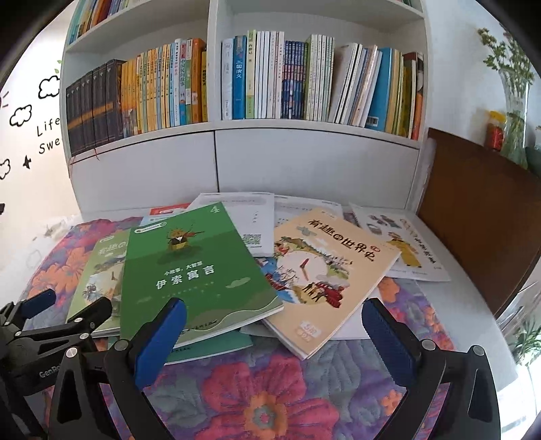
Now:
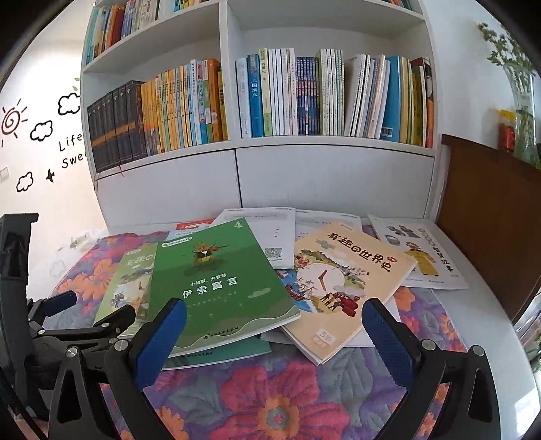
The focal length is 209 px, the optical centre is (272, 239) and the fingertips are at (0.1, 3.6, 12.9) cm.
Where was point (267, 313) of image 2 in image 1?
[247, 305]
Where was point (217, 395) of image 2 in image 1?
[198, 394]
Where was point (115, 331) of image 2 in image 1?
[89, 326]
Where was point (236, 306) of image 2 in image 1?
[213, 297]
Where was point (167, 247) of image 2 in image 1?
[141, 233]
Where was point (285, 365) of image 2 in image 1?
[268, 360]
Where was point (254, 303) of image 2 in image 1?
[233, 294]
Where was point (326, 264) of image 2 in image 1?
[307, 252]
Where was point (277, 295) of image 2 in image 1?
[258, 285]
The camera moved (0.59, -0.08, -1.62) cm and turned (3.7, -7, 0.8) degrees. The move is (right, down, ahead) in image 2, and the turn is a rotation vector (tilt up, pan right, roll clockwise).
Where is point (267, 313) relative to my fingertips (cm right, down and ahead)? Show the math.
Match in image 1: (247, 305)
Lens distortion: small
With the camera's turn undone = (247, 305) rotated by (-3.7, 7, -0.8) degrees = (273, 320)
Parallax in y = 320 − 313 = 7 px, too small to triangulate
Depth by eye ≈ 20.0 cm
Right of the camera ≈ -0.5 cm
Down from the camera ≈ 7.3 cm
Offset = (right, down, depth) − fingertips = (-0.5, 7.3, 20.0) − (0.1, 3.6, 12.9) = (-0.6, 3.7, 7.1) cm
Would closing now pinch that exact spot? no
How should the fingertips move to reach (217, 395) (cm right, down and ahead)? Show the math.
Match in image 1: (198, 394)
Lens distortion: large, but it has little effect on this depth
With the camera's turn undone = (198, 394) rotated by (-3.7, 7, -0.8) degrees = (225, 411)
Parallax in y = 411 − 395 = 16 px
Pixels from centre = 411 − 239 = 172 px
Depth = (focal length × move down − pixels from centre × move ahead) / parallax = (209 × (-0.08) − 172 × (-1.62)) / 16 = (-16.72 − (-278.64)) / 16 = 261.92 / 16 = 16.4 cm
Right of the camera ≈ -5.7 cm
Down from the camera ≈ 15.9 cm
Offset = (right, down, depth) − fingertips = (-5.7, 15.9, 16.4) − (0.1, 3.6, 12.9) = (-5.8, 12.3, 3.5) cm
Would closing now pinch that exact spot? no
